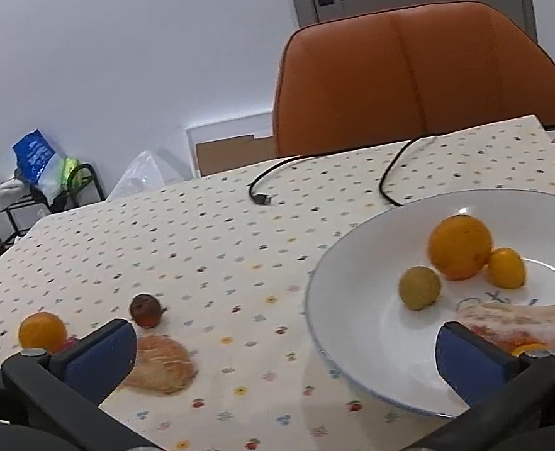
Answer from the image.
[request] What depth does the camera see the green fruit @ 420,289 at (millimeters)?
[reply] 271 mm from the camera.
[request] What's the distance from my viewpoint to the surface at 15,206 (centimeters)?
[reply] The depth is 195.0 cm.
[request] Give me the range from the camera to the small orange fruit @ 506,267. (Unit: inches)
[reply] Close to 10.4 in.
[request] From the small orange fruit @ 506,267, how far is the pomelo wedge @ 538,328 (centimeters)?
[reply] I'd say 6.5 cm.
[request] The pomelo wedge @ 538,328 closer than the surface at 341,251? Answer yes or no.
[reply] Yes.
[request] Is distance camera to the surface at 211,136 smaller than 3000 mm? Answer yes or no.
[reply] Yes.
